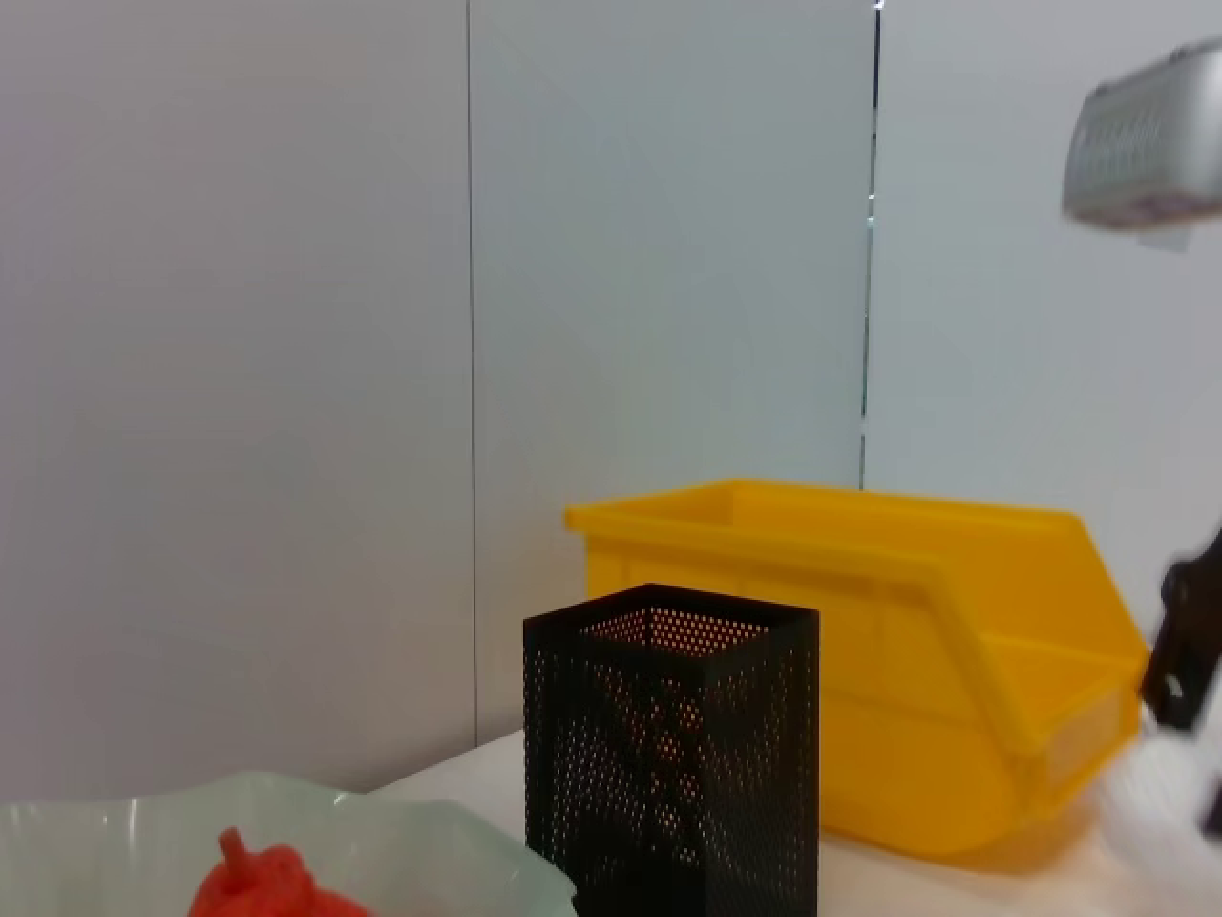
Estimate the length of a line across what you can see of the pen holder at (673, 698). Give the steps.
Actual size ≈ 9.6 cm
Edges: (526, 750), (818, 750)
Apparent size = 818 − 526 = 292 px
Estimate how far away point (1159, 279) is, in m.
0.76
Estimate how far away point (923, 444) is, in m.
0.86
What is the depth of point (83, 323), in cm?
41.5
